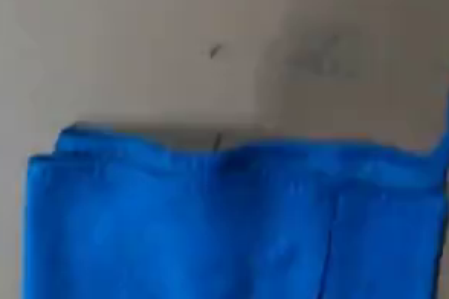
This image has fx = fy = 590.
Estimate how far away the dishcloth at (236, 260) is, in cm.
23.9
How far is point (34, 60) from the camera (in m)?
0.227
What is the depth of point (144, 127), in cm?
23.3
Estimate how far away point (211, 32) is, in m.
0.227
